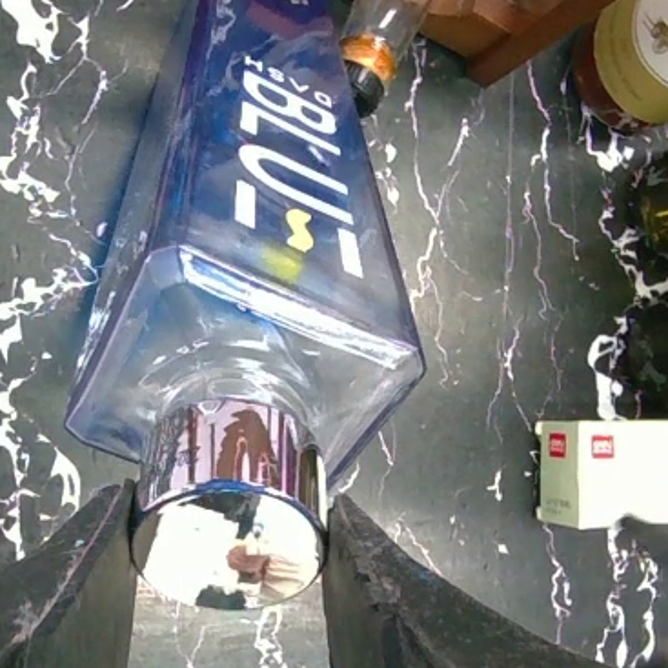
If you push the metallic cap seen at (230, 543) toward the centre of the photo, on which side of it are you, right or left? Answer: Left.
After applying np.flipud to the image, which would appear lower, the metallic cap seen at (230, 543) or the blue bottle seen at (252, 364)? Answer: The blue bottle.
